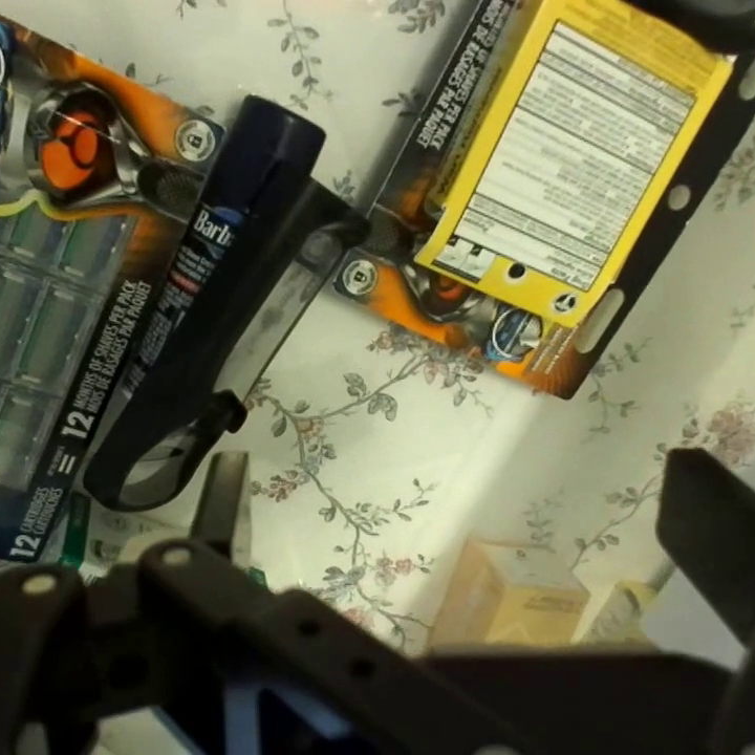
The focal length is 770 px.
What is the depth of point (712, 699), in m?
0.088
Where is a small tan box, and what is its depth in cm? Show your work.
Position in the image: (514, 604)
Edges: (447, 594), (588, 594)
Apparent span = 588 - 447 = 141 px
Actual span: about 7.1 cm
Distance from the camera = focal length * actual span / apparent span = 770 * 7.1 / 141 = 38.8 cm
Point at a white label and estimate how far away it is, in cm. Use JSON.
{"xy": [598, 116], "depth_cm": 27.4}
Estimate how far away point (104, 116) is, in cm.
26.5
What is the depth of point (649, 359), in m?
0.373
